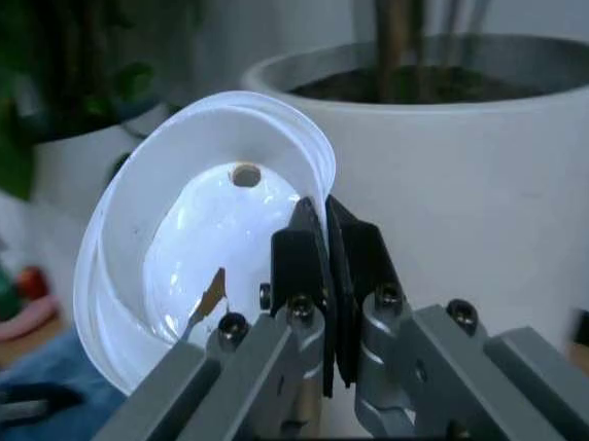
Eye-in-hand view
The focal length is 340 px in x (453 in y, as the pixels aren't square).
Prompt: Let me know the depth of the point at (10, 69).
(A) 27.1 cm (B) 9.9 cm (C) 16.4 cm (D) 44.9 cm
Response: (D) 44.9 cm

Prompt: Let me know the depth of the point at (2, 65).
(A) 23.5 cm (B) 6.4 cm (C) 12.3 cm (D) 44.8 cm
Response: (D) 44.8 cm

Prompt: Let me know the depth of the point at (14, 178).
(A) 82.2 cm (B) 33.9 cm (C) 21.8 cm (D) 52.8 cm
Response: (D) 52.8 cm

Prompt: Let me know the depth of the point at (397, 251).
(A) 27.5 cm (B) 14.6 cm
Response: (A) 27.5 cm

